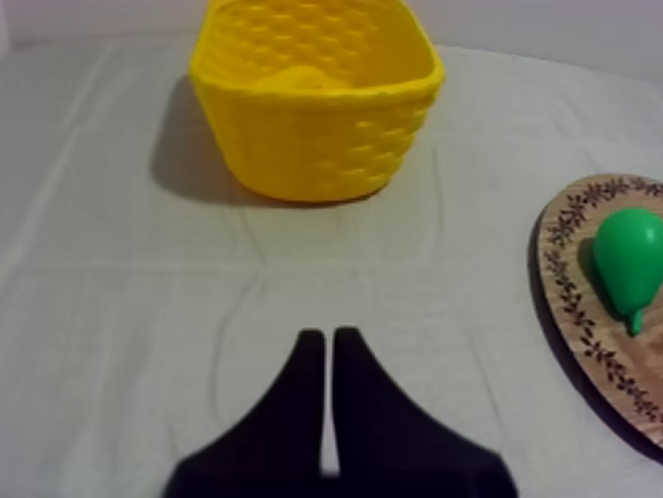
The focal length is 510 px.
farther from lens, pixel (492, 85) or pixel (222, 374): Pixel (492, 85).
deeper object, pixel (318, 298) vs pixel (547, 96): Pixel (547, 96).
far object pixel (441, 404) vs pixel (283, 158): Pixel (283, 158).
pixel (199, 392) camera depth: 29.8 centimeters.
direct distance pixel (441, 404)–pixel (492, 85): 45.9 centimeters.
